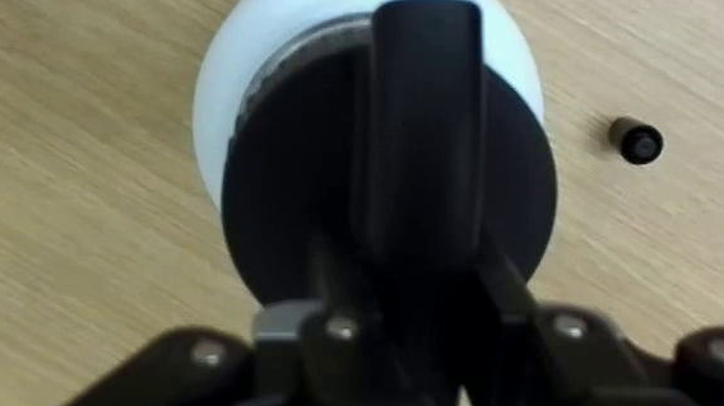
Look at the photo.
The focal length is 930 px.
1. Depth of the small black cap seen at (636, 139) from the viewer? Measure in centimeters. Digits only.
42.3
2. Depth of the lid seen at (283, 166) from the viewer? Measure in centimeters. Digits only.
18.3
3. Depth of the surface at (190, 351) from the viewer? Measure in centimeters. Digits only.
11.7
4. Depth of the surface at (144, 357) from the viewer? Measure in centimeters. Digits only.
11.7
5. Depth of the surface at (641, 371) from the viewer? Measure in centimeters. Digits only.
12.5
6. Depth of the surface at (654, 5) from the viewer? Measure in centimeters. Digits only.
43.2
